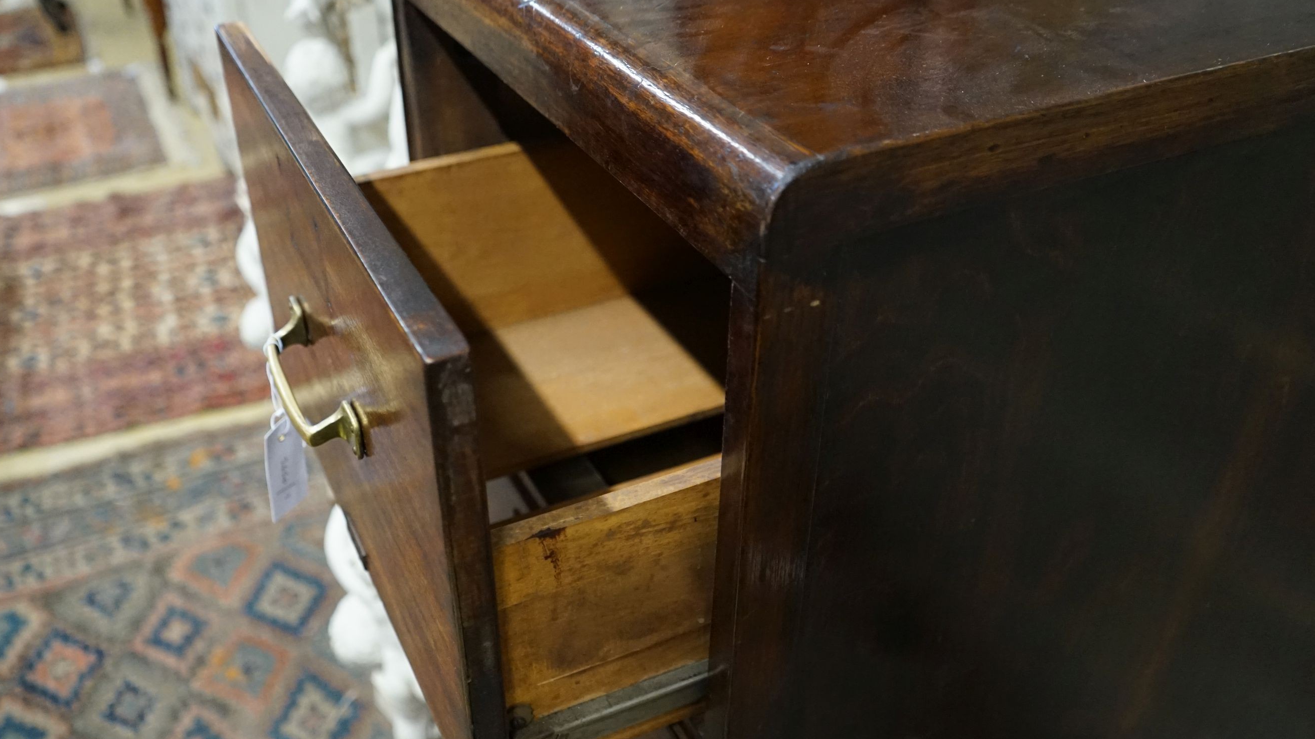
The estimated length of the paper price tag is 6.3 centimeters.
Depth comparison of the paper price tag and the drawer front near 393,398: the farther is the paper price tag.
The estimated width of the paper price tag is 2.4 centimeters.
